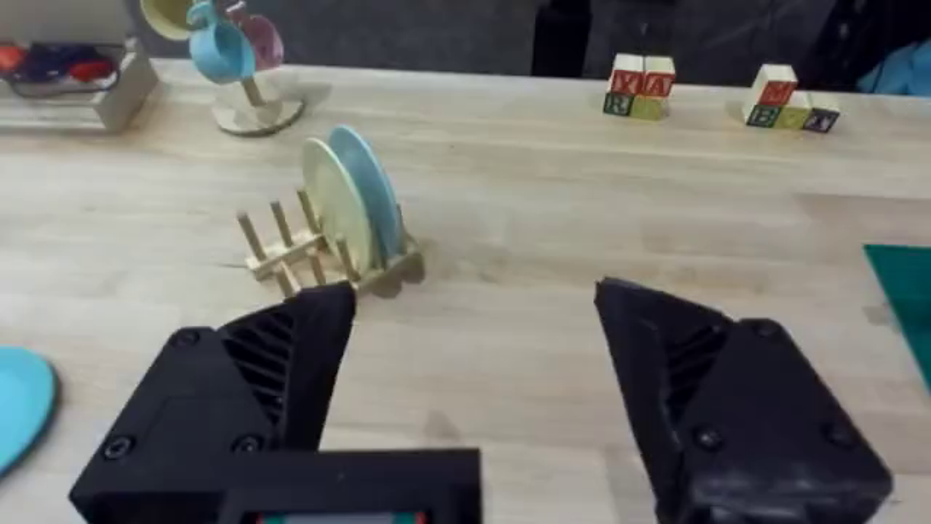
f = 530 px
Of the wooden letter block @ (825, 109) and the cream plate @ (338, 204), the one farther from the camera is the wooden letter block.
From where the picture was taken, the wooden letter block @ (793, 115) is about 58.0 centimeters away.
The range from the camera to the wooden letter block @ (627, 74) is 56.7 centimeters.
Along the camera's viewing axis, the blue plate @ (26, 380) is 40.1 centimeters out.
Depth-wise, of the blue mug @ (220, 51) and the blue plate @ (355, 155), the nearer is the blue plate.
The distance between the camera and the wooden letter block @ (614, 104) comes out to 59.8 centimeters.
